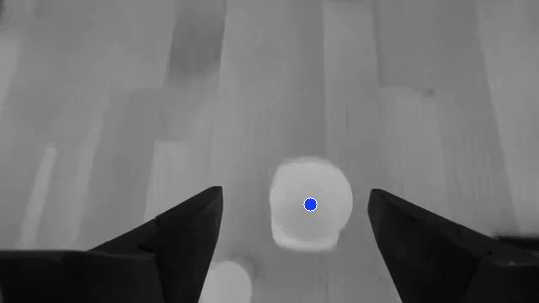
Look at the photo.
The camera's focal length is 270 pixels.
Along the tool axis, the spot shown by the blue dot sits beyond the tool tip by 0.015 meters.
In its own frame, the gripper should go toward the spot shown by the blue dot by 0.008 meters right and 0.010 meters down.
